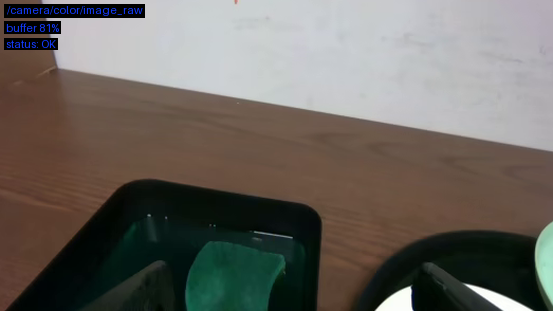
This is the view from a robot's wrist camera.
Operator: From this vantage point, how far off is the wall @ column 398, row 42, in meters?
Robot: 0.518 meters
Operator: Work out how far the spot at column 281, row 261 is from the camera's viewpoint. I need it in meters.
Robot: 0.274 meters
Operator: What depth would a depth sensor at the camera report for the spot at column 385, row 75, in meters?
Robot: 0.547 meters
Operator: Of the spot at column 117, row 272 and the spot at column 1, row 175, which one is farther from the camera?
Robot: the spot at column 1, row 175
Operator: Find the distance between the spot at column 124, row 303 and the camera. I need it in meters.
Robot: 0.073 meters
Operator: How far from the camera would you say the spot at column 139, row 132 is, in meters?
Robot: 0.491 meters
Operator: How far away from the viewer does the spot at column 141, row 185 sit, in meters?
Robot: 0.327 meters
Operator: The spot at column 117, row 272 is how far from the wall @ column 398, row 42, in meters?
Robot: 0.476 meters
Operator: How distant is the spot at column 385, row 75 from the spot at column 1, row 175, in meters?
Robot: 0.525 meters
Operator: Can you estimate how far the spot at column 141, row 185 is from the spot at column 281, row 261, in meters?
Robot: 0.152 meters
